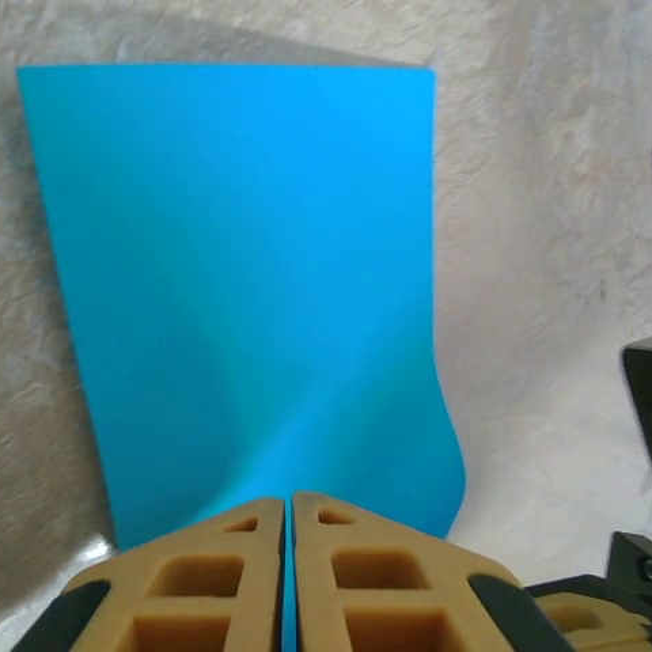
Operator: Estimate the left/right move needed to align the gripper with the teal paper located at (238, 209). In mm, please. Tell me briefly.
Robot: Something like 8 millimetres to the left.
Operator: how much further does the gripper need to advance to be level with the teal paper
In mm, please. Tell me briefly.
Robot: Around 24 millimetres forward.
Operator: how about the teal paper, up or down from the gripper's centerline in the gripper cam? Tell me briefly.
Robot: Should be up.
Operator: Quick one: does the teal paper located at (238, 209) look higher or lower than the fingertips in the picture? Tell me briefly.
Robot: The teal paper located at (238, 209) is higher in the picture.
